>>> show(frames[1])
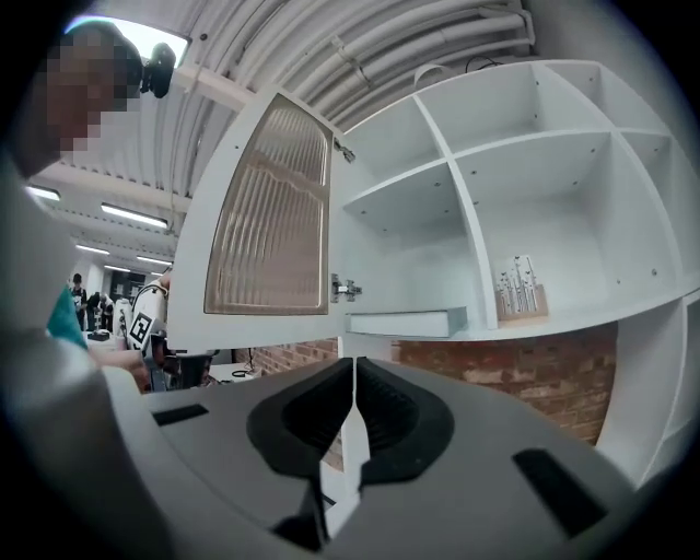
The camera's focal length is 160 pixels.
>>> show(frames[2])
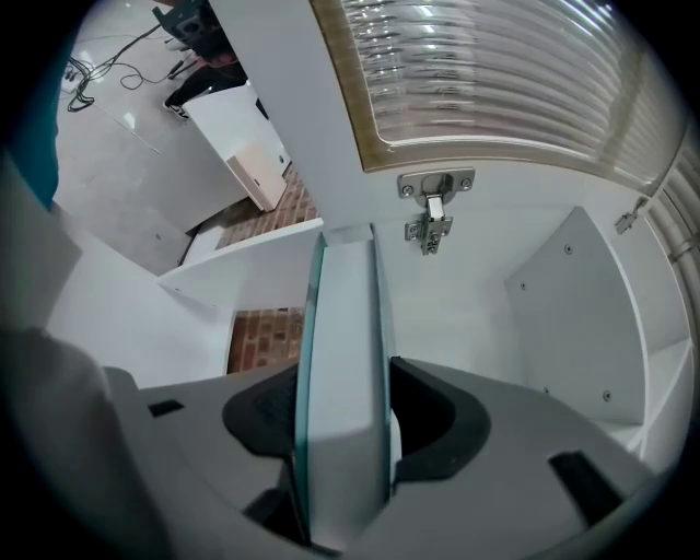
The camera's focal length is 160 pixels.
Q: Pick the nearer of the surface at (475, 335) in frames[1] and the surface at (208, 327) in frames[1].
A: surface at (208, 327) in frames[1]
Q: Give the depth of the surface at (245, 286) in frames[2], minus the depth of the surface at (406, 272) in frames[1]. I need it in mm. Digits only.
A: -247
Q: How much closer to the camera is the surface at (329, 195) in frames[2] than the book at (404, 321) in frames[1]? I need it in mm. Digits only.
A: 100
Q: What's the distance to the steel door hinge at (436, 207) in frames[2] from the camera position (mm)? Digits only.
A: 125
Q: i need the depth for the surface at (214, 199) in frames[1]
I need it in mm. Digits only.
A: 187
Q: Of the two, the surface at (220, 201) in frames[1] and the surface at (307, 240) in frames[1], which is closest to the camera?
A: surface at (220, 201) in frames[1]
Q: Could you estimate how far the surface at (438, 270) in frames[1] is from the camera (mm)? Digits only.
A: 469
